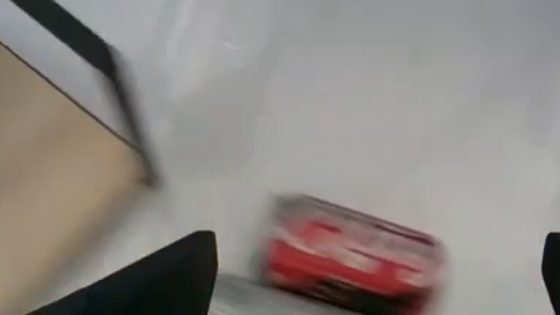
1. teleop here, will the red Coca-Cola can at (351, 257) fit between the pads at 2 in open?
no
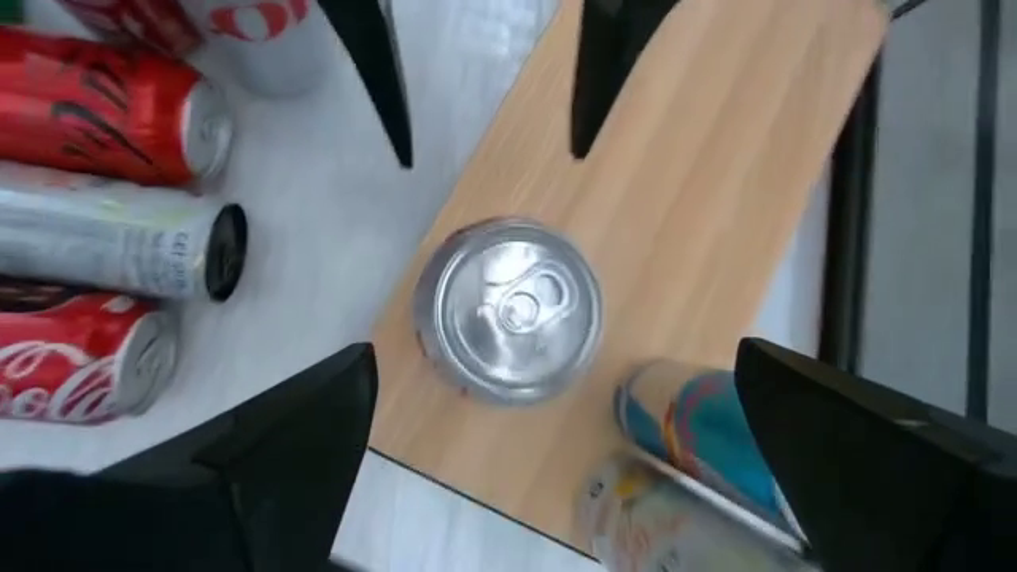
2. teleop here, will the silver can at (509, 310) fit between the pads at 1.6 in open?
no
